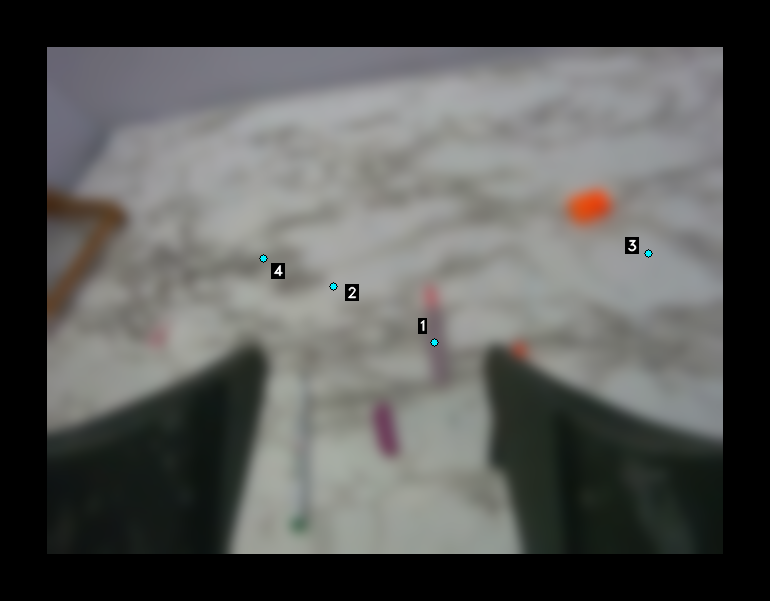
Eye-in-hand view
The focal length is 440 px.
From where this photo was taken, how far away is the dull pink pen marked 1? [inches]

15.3 in.

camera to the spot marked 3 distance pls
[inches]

14.7 in.

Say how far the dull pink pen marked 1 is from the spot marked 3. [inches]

8.0 in.

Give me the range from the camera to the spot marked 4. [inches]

20.5 in.

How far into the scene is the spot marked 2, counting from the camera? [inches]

18.3 in.

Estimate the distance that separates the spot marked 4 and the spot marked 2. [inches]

4.4 in.

